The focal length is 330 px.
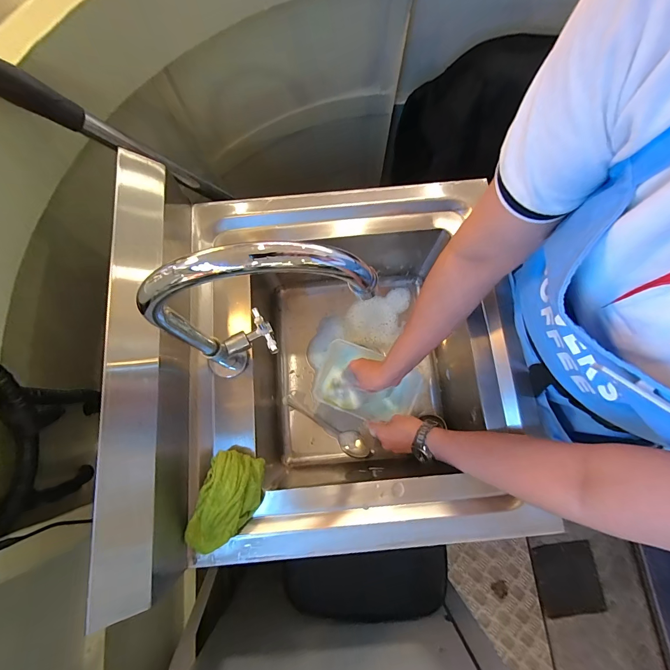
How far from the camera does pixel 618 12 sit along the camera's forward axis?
0.499 feet

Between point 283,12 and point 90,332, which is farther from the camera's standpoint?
point 90,332

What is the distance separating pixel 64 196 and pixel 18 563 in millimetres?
450

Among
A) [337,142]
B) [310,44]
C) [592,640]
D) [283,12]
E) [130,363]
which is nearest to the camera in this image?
[130,363]

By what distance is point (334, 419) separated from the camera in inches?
24.95

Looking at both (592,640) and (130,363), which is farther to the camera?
(592,640)

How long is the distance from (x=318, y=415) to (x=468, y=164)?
567 millimetres

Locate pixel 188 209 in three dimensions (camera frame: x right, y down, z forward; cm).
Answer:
(-22.6, -19.5, 50.4)

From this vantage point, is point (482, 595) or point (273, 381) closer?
point (273, 381)

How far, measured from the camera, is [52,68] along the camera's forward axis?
330 mm

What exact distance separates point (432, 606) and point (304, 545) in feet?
1.692

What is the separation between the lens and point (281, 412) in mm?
633

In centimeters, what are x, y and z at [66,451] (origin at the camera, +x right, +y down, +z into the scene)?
(-39.5, 17.1, 47.8)

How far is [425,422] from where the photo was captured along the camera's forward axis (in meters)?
0.490

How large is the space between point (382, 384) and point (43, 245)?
21.08 inches

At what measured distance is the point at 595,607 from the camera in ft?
3.561

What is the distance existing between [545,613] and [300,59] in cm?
168.4

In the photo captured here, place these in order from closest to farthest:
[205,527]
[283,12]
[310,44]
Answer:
[205,527] → [283,12] → [310,44]

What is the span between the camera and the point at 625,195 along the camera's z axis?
7.69 inches

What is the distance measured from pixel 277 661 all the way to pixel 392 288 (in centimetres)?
75.0

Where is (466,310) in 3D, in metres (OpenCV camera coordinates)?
(0.168, -0.031, 0.416)

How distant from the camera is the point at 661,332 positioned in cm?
20.4

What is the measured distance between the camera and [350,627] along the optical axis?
70.4 cm
